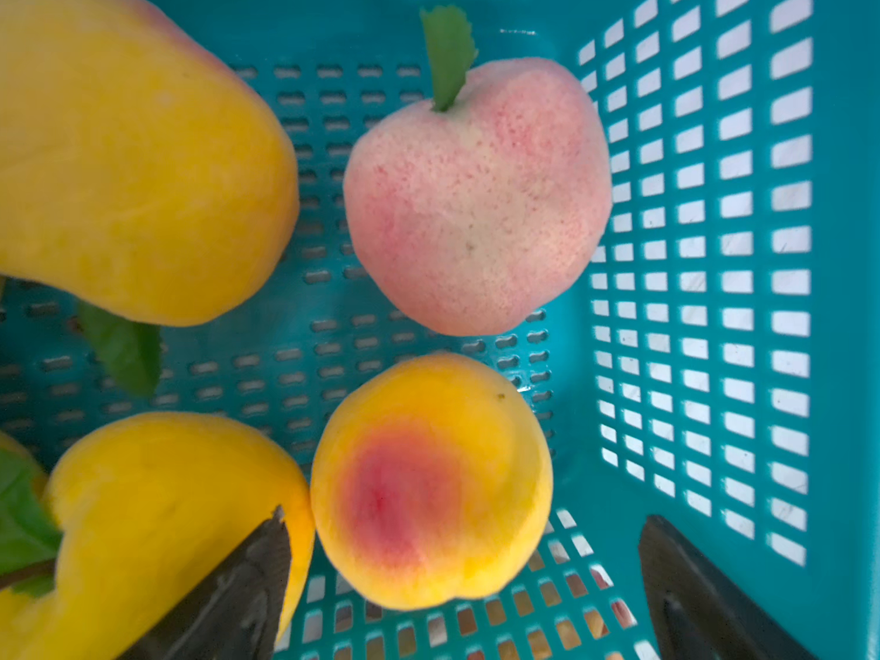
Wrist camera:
Checking alignment with the teal basket near <720, 373>: does the arm go left or right?
Right
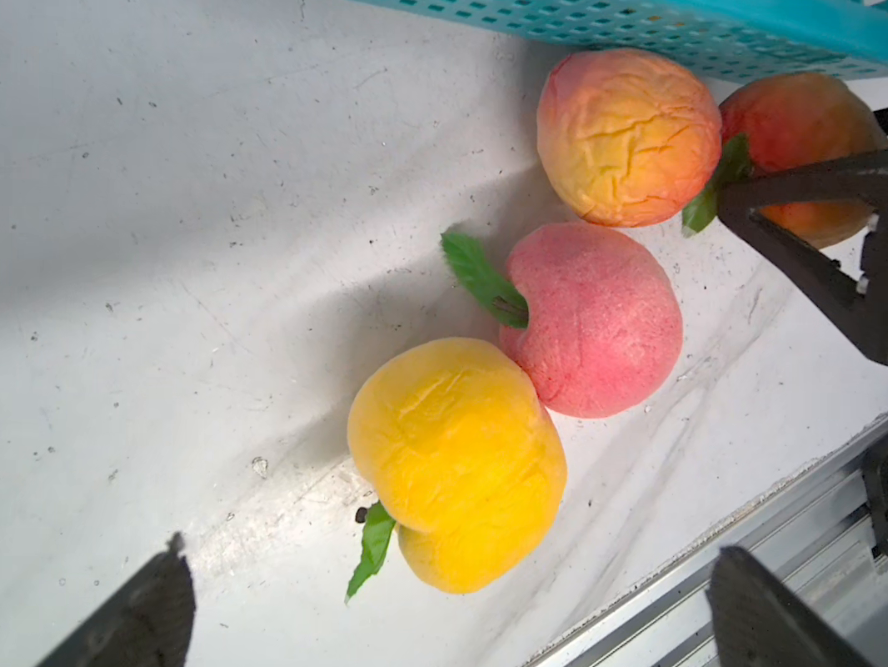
Checking alignment with the pink peach near <598, 344>: does the arm go left or right?
Right
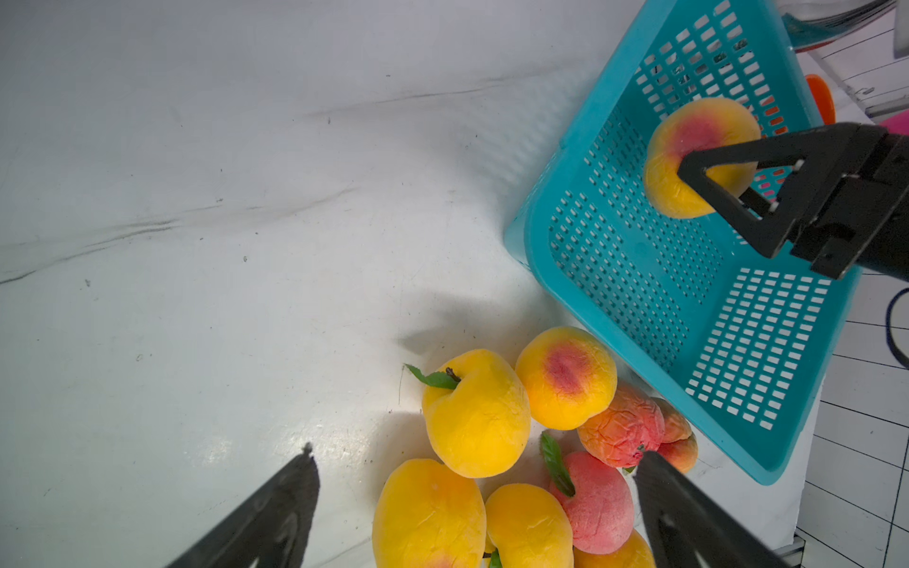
Checking alignment with the teal basket near <724, 322>: does the arm go left or right?
Right
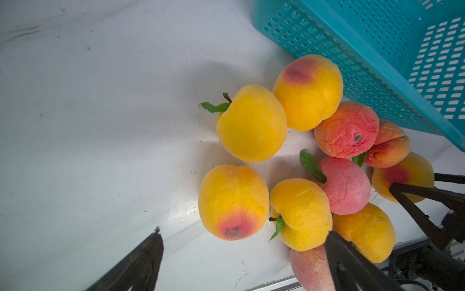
Checking alignment with the green leaf near <307, 160>: does the arm go left or right?
Right
